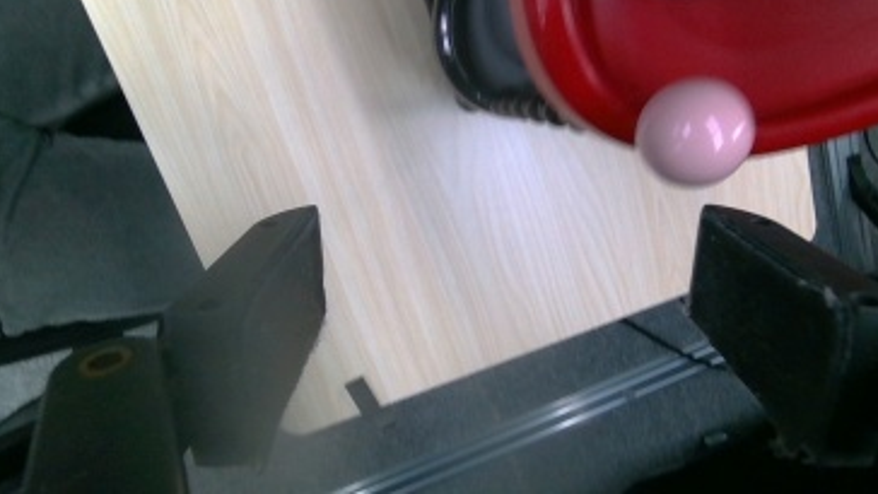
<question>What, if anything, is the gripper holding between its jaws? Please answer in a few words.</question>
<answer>Nothing; the jaws are open.</answer>
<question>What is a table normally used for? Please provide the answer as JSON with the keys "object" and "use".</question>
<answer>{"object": "table", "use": "supporting items on a flat surface"}</answer>
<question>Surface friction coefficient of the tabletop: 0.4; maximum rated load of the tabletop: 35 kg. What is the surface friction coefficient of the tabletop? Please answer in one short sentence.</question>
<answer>The surface friction coefficient of the tabletop is 0.4.</answer>
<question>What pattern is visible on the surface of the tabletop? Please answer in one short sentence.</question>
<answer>The tabletop has a pale, streaked wood-grain pattern.</answer>
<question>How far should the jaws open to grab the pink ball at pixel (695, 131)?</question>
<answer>30 mm or so.</answer>
